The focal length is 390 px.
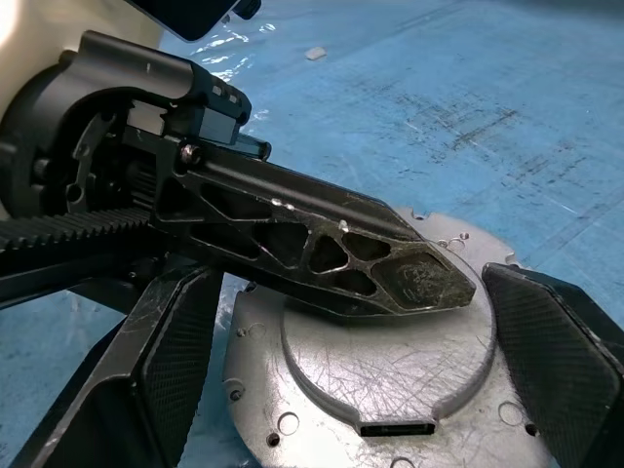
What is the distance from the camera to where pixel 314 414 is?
0.268ft

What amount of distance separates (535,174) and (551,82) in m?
0.10

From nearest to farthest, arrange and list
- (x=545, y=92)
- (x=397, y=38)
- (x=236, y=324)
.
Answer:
(x=236, y=324) < (x=545, y=92) < (x=397, y=38)

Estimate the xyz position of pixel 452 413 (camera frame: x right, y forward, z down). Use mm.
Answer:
(30, 80, 37)

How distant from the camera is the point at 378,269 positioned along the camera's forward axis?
85 millimetres

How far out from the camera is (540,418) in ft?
0.25

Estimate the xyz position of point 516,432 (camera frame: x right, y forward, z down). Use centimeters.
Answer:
(4.3, 7.9, 4.1)

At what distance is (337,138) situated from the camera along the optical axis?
245 millimetres

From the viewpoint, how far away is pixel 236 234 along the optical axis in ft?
0.28

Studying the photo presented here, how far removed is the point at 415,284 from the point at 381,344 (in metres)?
0.02

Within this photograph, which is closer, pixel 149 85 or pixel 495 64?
pixel 149 85

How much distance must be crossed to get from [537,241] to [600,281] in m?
0.03

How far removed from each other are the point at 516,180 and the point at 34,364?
0.24 m

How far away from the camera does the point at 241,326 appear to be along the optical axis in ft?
0.32

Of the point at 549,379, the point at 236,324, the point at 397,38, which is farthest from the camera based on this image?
the point at 397,38

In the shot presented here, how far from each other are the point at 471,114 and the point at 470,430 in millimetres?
212

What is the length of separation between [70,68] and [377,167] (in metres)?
0.17

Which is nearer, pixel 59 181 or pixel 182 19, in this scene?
pixel 59 181

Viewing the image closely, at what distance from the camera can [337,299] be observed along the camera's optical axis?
9.0 cm

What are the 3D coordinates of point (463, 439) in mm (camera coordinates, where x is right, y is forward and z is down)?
(32, 78, 42)

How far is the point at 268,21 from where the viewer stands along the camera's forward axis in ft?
1.43

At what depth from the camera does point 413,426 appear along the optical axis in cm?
7.6

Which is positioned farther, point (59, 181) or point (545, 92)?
point (545, 92)
